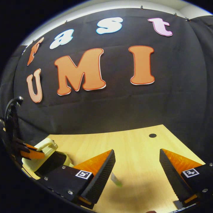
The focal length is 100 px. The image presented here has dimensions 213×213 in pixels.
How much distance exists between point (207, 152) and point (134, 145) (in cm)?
74.9

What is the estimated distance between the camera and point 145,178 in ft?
0.85

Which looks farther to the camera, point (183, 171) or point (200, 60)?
point (200, 60)

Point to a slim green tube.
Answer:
(116,180)

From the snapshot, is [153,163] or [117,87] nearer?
[153,163]

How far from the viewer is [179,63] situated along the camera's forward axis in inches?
19.09

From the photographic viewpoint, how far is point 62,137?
780mm

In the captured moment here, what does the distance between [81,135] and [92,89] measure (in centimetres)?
44.7

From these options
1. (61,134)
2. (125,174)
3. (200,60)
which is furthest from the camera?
(61,134)

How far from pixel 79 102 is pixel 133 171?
0.58 meters

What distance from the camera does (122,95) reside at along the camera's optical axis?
0.62 meters

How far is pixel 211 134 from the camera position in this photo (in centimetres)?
36.6

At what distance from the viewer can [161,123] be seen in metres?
0.69

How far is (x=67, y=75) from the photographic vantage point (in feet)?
1.93

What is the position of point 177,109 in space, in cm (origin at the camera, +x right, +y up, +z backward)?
(57.5, -2.9, -62.5)

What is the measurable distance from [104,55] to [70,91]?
35.2 cm

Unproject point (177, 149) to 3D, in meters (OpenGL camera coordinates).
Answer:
(0.372, -0.272, -0.363)

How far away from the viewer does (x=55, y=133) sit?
80.7 cm
